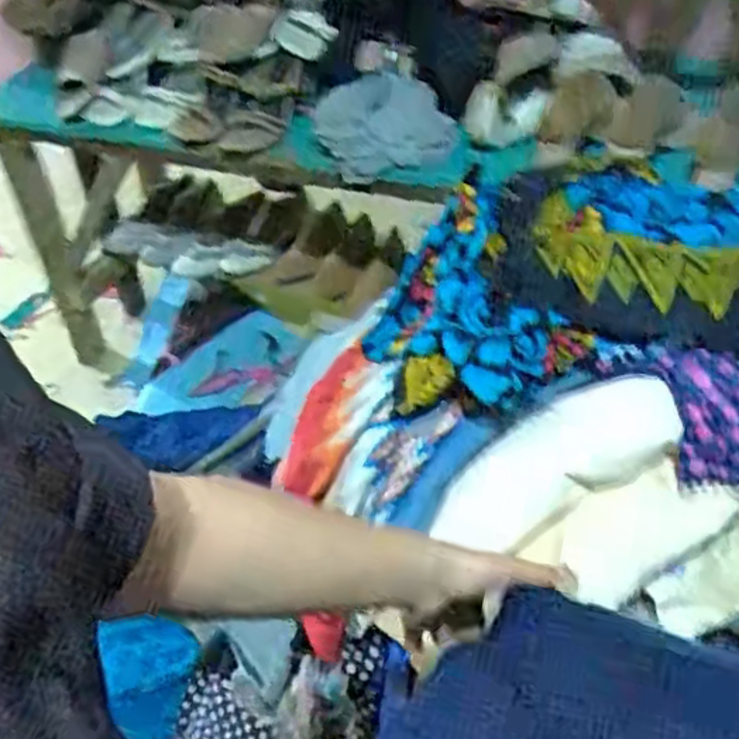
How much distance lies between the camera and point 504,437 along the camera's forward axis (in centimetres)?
75.9

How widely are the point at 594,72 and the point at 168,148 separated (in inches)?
24.75

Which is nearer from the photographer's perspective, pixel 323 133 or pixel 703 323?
pixel 703 323

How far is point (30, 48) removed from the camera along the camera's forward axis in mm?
1357

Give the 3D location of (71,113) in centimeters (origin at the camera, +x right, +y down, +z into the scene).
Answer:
(-45.7, -39.4, 134.6)

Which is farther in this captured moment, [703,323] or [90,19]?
[90,19]

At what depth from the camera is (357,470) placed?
33.88 inches

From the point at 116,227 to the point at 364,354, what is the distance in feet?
3.165

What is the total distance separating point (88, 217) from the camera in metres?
1.714

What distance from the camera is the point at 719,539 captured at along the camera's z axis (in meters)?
0.735

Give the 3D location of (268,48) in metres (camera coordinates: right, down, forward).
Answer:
(-0.148, -0.473, 1.275)

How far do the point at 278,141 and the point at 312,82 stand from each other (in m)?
0.106

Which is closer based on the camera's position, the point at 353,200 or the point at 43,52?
the point at 43,52

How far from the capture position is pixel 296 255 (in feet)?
5.397

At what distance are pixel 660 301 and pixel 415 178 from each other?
0.535m

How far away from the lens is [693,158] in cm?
112.7

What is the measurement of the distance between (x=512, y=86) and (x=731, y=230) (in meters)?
0.525

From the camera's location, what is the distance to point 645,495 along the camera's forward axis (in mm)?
740

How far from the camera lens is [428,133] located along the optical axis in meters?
1.187

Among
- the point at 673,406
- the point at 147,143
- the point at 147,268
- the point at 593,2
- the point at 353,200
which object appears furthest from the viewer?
the point at 147,268

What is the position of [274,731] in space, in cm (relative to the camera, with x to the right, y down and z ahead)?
(-12.9, 49.2, 116.4)

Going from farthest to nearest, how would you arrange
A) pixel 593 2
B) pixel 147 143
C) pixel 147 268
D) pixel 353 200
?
pixel 147 268
pixel 353 200
pixel 147 143
pixel 593 2

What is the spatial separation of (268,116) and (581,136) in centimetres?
45.6
